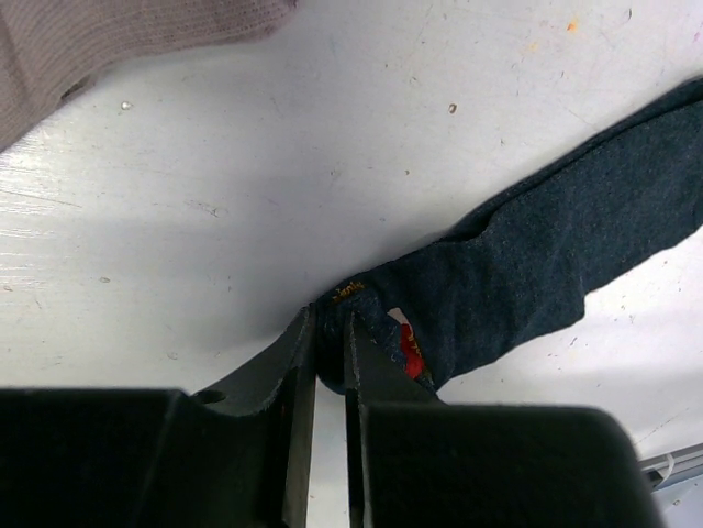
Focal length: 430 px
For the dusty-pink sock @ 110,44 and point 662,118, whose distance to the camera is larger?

point 662,118

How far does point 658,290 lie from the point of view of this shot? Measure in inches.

9.6 inches

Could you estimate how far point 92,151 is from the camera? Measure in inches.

3.9 inches

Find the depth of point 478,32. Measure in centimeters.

11.8 centimeters

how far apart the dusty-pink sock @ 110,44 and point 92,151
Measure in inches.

1.2 inches

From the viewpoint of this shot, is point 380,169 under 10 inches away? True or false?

true

